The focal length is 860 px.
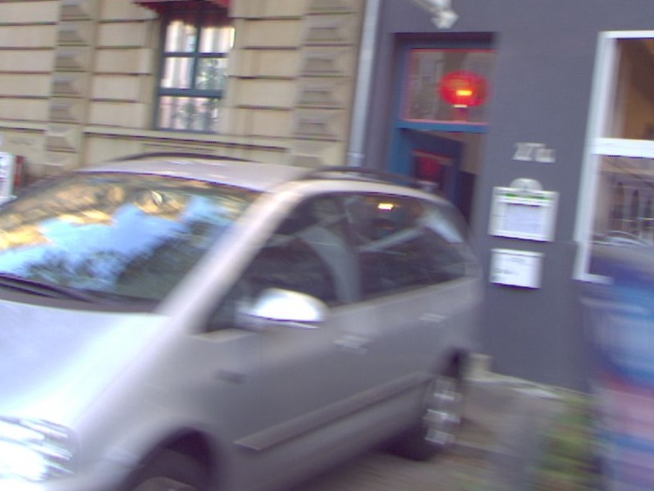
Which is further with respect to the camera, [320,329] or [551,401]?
[551,401]

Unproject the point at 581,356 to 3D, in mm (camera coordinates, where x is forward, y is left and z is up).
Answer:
(7806, -2295, -954)

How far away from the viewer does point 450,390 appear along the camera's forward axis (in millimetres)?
5512

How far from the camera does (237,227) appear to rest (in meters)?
3.60

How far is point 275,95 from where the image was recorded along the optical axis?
374 inches

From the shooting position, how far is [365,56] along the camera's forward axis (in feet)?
29.6

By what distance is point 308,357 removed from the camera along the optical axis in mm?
3744

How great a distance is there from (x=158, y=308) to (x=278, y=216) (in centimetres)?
82

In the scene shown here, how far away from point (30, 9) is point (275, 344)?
958cm

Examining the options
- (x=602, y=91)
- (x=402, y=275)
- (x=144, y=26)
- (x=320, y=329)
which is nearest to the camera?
(x=320, y=329)

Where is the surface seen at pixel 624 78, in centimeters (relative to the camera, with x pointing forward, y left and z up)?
(863, -296, 160)

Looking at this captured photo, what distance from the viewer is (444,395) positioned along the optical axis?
5583mm

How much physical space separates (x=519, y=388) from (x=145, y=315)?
543cm

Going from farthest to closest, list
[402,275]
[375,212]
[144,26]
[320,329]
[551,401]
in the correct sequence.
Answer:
[144,26]
[551,401]
[402,275]
[375,212]
[320,329]

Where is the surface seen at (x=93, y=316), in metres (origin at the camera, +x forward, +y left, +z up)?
(3.02, 0.82, -0.24)

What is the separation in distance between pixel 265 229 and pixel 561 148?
16.4 ft

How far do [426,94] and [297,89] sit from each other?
190cm

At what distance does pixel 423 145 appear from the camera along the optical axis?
9379 millimetres

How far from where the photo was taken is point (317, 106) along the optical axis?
9.08m

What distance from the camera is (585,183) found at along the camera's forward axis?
784 centimetres

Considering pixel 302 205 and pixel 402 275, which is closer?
pixel 302 205

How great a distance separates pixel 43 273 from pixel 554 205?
5.50 meters
